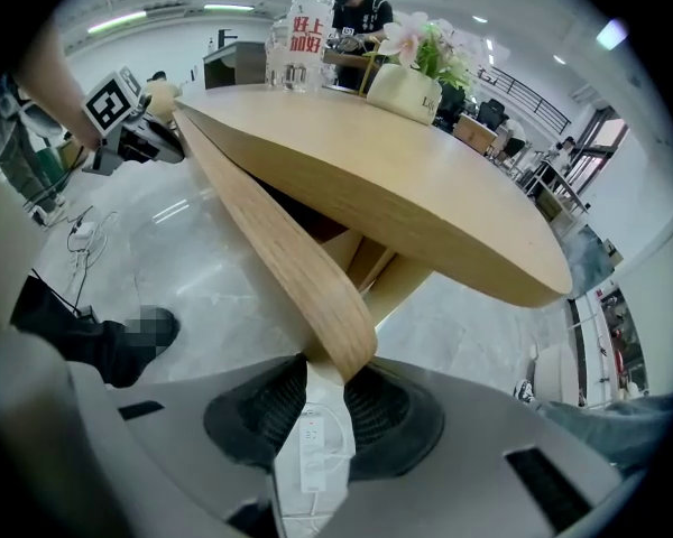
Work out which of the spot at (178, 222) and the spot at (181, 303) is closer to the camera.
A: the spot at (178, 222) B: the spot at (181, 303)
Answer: B
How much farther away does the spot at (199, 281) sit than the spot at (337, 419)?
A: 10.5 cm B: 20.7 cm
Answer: A
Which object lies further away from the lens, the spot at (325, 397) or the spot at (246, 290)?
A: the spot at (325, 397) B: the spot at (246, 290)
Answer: B
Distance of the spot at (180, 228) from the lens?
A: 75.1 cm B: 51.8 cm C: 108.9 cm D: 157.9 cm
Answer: B
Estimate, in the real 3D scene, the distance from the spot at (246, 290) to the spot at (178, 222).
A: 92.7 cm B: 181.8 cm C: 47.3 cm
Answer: C
